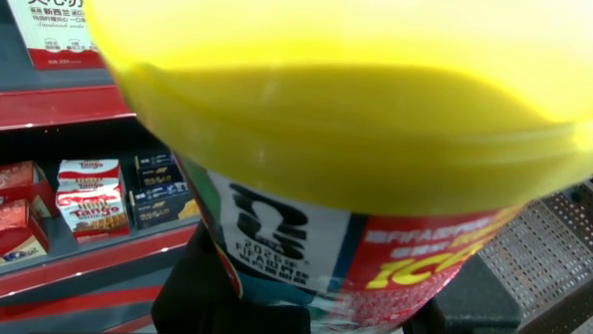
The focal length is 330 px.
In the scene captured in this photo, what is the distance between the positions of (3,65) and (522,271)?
79.7cm

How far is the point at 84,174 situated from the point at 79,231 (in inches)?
4.86

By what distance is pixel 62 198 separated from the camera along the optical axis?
588 millimetres

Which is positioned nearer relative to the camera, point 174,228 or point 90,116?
point 90,116

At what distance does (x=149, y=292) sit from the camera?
1.034 metres

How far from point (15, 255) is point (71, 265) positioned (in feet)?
0.331

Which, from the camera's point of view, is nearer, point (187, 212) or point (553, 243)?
point (553, 243)

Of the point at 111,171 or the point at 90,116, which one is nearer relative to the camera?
the point at 90,116

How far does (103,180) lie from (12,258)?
21.8 centimetres

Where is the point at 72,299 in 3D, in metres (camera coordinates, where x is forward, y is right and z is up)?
(0.950, -0.660, -0.390)

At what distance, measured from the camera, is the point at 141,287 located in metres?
1.036

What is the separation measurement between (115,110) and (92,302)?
0.828 meters

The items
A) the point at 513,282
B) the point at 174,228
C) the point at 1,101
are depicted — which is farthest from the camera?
the point at 174,228

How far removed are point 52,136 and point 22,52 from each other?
16.04 inches

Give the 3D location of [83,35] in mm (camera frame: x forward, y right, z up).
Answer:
(356, -237, 147)

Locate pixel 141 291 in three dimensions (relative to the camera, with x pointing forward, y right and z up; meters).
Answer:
(1.029, -0.494, -0.396)

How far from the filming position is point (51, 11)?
1.068 ft

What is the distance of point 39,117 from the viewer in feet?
1.200

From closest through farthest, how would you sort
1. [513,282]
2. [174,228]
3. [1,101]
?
[1,101]
[513,282]
[174,228]

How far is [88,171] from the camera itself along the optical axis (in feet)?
2.073

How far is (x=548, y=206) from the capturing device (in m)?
0.649

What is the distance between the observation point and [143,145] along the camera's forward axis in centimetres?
78.5

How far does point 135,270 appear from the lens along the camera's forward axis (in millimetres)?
1006
